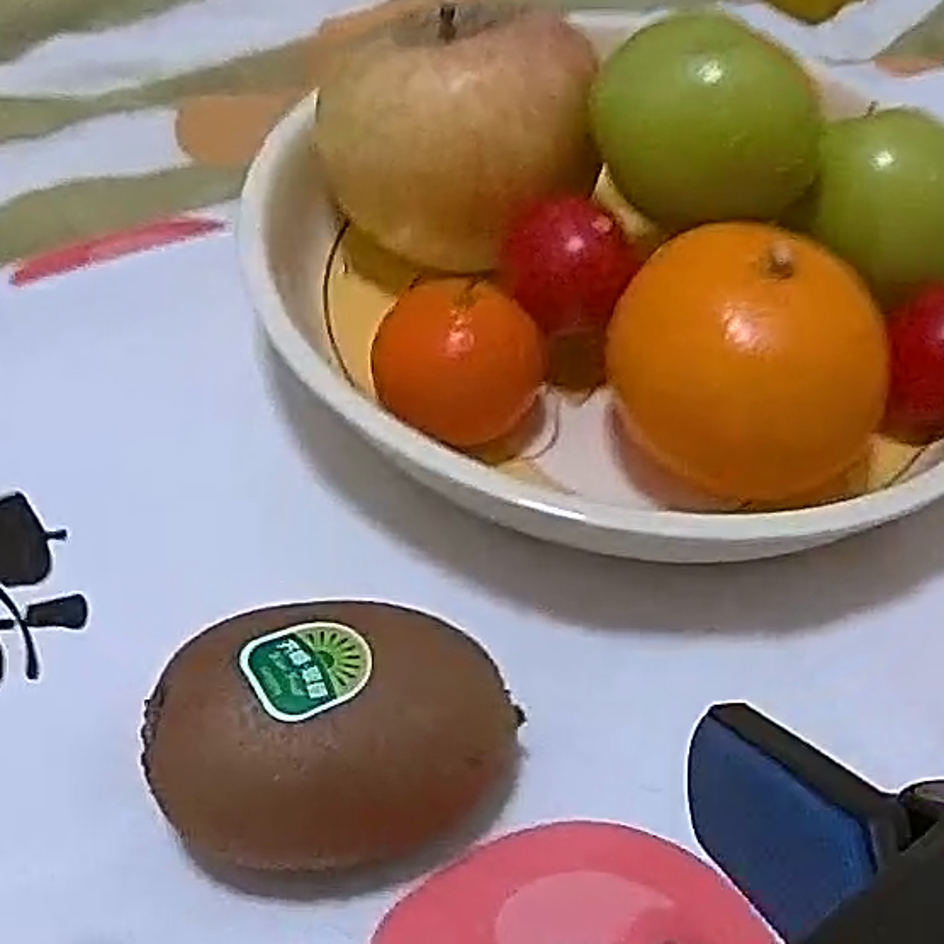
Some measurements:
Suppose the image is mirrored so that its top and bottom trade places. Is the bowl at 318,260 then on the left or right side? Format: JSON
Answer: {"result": "left"}
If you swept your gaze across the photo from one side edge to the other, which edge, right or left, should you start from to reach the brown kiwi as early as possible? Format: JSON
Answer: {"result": "left"}
